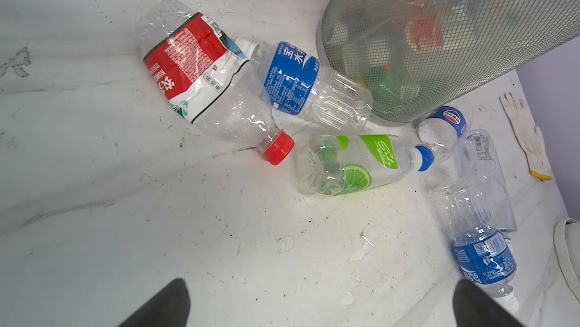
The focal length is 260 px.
Query: Would lining up on the Pocari Sweat bottle at (x=482, y=251) mean heading right? Answer yes or no.
Result: yes
Query: Does the TCP fall short of the Pocari Sweat bottle at (x=482, y=251) after 40 centimetres along its heading? Answer yes or no.
Result: no
